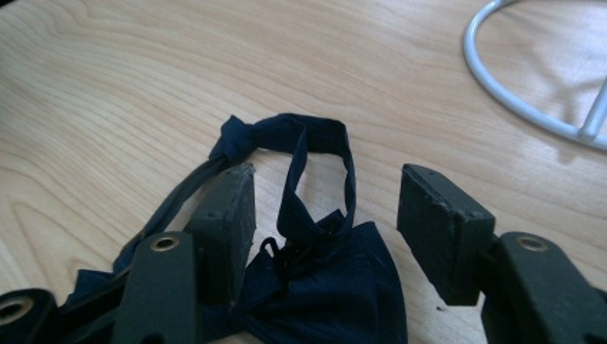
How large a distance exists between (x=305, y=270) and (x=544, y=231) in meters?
0.089

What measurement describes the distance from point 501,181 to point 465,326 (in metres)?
0.060

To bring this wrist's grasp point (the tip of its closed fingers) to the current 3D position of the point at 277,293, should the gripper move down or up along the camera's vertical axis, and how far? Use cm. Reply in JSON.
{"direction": "down", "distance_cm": 2.7}

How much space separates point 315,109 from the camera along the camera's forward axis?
0.157 m

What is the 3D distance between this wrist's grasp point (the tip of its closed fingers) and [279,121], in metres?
0.035

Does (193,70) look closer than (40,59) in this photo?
Yes

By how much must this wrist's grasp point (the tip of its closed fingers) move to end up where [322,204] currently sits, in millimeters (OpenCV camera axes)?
(-1, 7, 14)

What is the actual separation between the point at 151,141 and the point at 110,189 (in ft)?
0.099

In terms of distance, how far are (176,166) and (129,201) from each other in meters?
0.025

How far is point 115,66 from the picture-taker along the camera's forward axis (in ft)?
0.647

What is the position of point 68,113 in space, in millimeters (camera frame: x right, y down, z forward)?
(-133, -33, 175)

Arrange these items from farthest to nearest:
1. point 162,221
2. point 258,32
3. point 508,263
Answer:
point 258,32
point 162,221
point 508,263

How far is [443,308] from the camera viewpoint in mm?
100

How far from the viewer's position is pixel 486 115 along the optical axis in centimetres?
14.4

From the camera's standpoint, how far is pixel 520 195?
12.0 centimetres

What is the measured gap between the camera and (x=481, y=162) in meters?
0.130

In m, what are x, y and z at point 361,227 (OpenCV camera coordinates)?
(0.020, 0.019, 0.106)

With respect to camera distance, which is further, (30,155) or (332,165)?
(30,155)

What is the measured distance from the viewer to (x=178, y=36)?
209 millimetres

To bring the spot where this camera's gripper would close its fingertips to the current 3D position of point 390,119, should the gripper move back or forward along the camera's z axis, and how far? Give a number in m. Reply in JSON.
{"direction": "forward", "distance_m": 0.036}

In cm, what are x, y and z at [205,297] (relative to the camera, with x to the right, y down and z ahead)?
(-2.2, 2.8, 7.0)

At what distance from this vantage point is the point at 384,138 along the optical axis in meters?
0.142

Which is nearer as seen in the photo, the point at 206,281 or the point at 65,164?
the point at 206,281

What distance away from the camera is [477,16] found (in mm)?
182

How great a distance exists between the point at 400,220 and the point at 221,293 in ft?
0.214

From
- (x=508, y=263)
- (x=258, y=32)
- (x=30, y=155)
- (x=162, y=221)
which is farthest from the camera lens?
(x=258, y=32)
